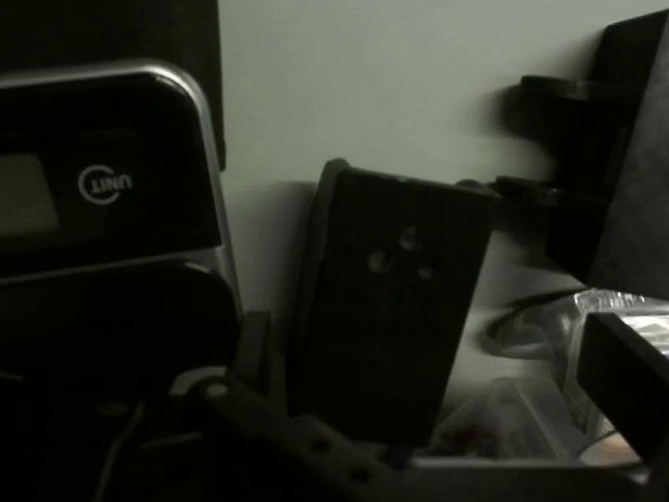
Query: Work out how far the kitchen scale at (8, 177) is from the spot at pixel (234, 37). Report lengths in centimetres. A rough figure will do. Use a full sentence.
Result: The straight-line distance between the kitchen scale at (8, 177) and the spot at pixel (234, 37) is 7 cm.
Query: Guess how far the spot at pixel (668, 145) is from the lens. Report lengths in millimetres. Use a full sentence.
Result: From the viewpoint of this photo, the spot at pixel (668, 145) is 159 mm away.
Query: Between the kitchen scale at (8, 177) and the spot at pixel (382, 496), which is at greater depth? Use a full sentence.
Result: Measured from the camera, the farther of the kitchen scale at (8, 177) and the spot at pixel (382, 496) is the kitchen scale at (8, 177).
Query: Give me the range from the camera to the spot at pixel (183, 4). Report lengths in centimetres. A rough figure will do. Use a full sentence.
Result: The depth of the spot at pixel (183, 4) is 15 cm.
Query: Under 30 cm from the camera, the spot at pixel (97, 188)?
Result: yes
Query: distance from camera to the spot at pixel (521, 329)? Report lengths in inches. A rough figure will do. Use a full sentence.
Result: The estimated depth of the spot at pixel (521, 329) from the camera is 8 in.
